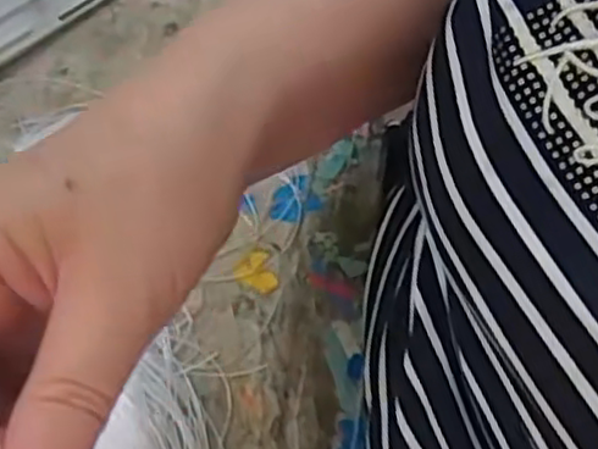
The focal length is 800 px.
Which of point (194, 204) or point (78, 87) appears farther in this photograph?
point (78, 87)

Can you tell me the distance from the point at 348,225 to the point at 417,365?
10.1cm

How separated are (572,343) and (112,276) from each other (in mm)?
115

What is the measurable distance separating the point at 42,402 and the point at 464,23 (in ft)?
0.52

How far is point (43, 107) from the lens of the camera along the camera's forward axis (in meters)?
0.40

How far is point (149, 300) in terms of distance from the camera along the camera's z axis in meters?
0.19

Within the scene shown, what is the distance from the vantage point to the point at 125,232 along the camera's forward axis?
0.19 metres

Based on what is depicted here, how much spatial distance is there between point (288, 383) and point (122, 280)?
0.516ft

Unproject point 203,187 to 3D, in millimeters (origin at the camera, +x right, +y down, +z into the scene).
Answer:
(-25, -10, 207)

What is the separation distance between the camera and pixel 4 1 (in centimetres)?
40.8

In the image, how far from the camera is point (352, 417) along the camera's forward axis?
0.33 meters

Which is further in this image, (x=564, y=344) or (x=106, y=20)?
(x=106, y=20)

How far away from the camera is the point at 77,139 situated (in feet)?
0.65

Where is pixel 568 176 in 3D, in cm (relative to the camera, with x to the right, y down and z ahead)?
(6.7, -1.2, 20.3)

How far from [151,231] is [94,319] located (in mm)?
26

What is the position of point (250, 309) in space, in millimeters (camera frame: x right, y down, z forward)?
(-22, 37, 350)

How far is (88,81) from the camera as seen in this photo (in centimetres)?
41.2

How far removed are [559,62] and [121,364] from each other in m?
0.13

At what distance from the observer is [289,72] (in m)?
0.23

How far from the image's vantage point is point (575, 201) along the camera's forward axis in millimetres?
201

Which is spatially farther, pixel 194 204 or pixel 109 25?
pixel 109 25
